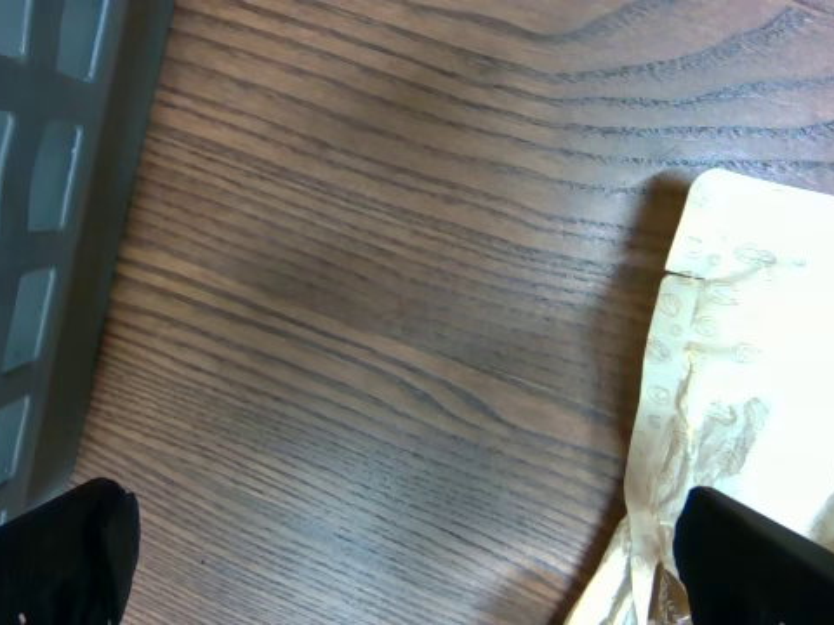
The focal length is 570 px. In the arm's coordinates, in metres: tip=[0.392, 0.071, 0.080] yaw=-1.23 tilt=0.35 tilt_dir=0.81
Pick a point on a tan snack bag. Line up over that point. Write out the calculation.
Tan snack bag: pixel (796, 410)
Spot straight below the gripper: (440, 382)
Offset right in the image: about 0.082 m
Offset up in the image: about 0.009 m (measured parallel to the ground, though from here the point appears below the landing spot)
Image right, in the arm's axes = (cos(yaw), sin(yaw)) = (cos(-1.23), sin(-1.23)) = (0.334, -0.942)
Image up, in the arm's axes = (-sin(yaw), cos(yaw)) = (0.942, 0.334)
Move = offset right * image right + offset up * image up = 0.082 * (0.334, -0.942) + 0.009 * (0.942, 0.334) = (0.036, -0.074) m
New position = tip + move = (0.392, 0.071) + (0.036, -0.074) = (0.428, -0.003) m
Length of the move = sqrt(0.036^2 + (-0.074)^2) = 0.082 m
Lined up already (within 0.02 m)? 0.082 >= 0.02, so no
